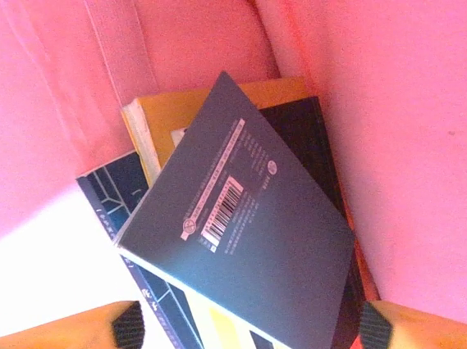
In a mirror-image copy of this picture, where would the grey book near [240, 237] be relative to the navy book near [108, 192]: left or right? left
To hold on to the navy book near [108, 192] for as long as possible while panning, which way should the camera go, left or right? left
